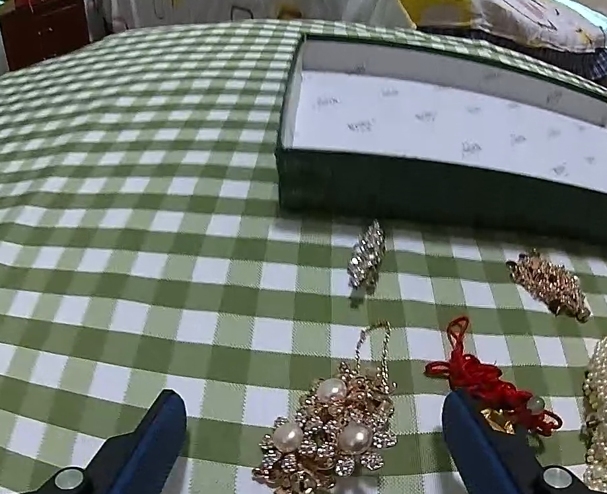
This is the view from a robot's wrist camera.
Looking at this photo, what's the depth of pixel 289,75, in cm? Digits only.
Answer:
24.0
Looking at this photo, what's the depth of pixel 160,342, in cm? Digits only.
Answer:
13.9
Looking at this photo, what's the depth of pixel 516,123, in cm? Digits only.
Answer:
29.4
